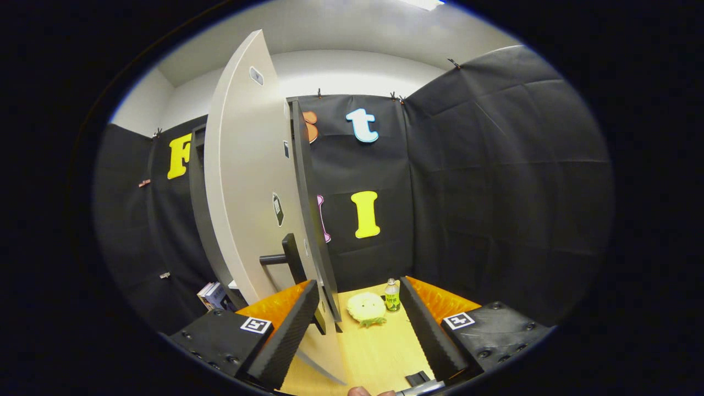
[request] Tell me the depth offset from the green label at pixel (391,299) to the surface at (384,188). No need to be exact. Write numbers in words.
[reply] seventeen inches
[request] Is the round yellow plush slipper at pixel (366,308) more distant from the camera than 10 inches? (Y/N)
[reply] Y
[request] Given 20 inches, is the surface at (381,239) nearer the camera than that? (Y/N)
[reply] N
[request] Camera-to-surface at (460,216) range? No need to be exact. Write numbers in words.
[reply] thirty-two inches
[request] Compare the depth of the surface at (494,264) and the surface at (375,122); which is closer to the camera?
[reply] the surface at (494,264)
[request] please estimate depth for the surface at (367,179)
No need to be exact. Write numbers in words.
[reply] forty-one inches
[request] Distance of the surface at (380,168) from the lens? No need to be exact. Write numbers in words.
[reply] forty-one inches
